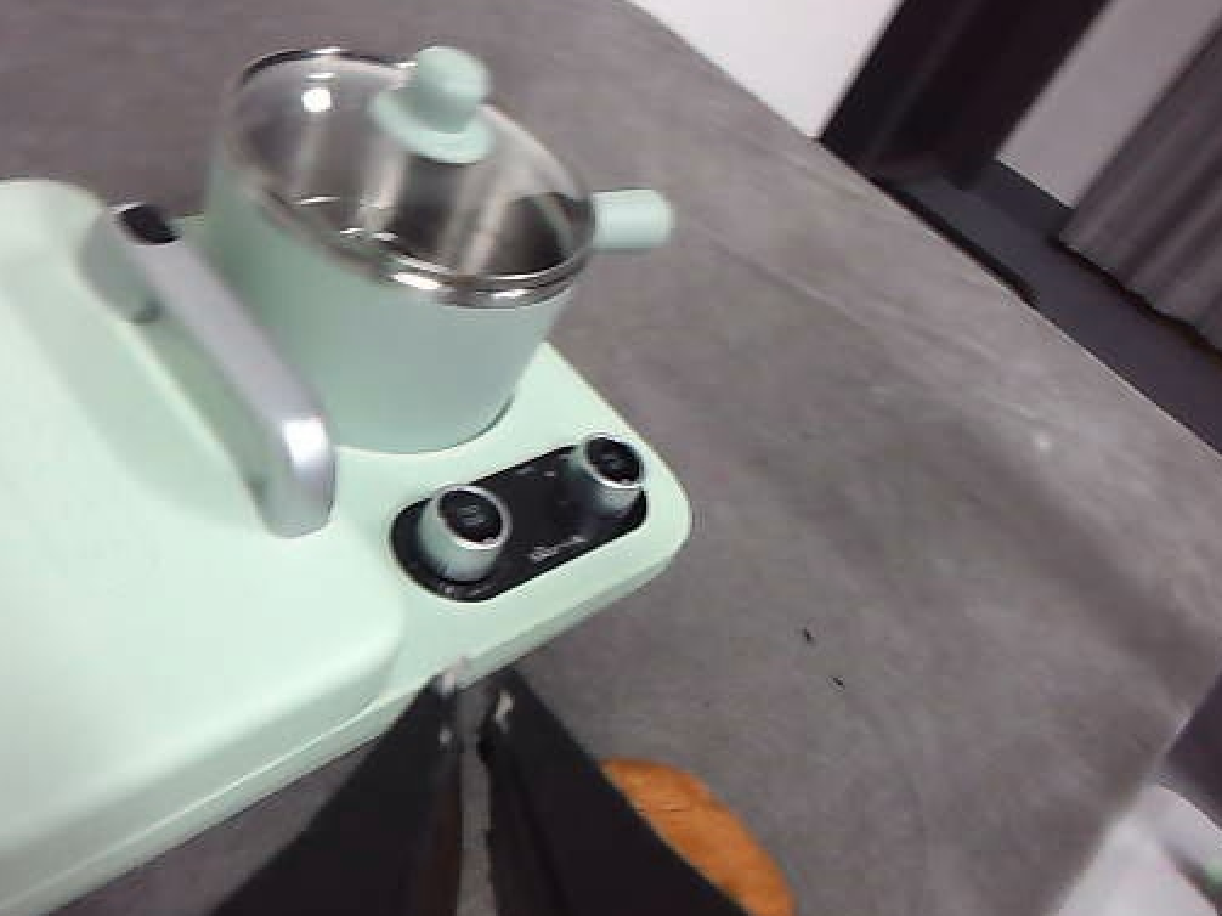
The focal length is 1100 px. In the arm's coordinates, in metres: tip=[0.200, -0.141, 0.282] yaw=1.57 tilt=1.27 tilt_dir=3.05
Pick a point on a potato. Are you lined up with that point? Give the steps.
Potato: pixel (722, 846)
Going straight down, the gripper lands: below the image
Error right in the image: about 0.152 m
Error up in the image: about 0.134 m
Image right, in the arm's axes = (cos(yaw), sin(yaw)) = (cos(1.57), sin(1.57)) = (0.001, 1.000)
Image up, in the arm's axes = (-sin(yaw), cos(yaw)) = (-1.000, 0.001)
Move = error right * image right + error up * image up = 0.152 * (0.001, 1.000) + 0.134 * (-1.000, 0.001) = (-0.134, 0.152) m
Target = tip + move = (0.200, -0.141) + (-0.134, 0.152) = (0.066, 0.011) m
Length of the move = sqrt((-0.134)^2 + 0.152^2) = 0.203 m
Lined up (within 0.02 m)? 0.203 >= 0.02, so no
